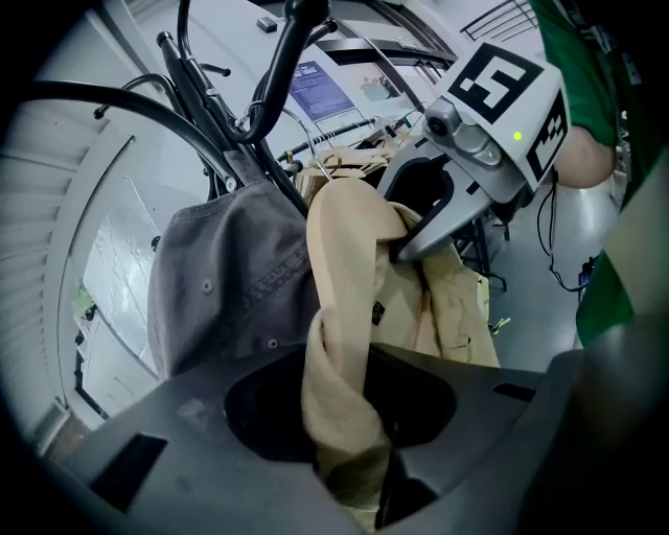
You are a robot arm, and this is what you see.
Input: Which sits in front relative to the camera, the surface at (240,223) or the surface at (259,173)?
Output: the surface at (240,223)
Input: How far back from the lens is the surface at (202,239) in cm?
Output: about 6.7 centimeters
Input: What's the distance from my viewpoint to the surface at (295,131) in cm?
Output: about 63.8 centimeters
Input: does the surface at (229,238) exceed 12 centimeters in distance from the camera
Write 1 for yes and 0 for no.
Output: 0
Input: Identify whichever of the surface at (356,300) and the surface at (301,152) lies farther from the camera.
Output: the surface at (301,152)
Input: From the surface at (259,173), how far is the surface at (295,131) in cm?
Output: about 82.6 centimeters
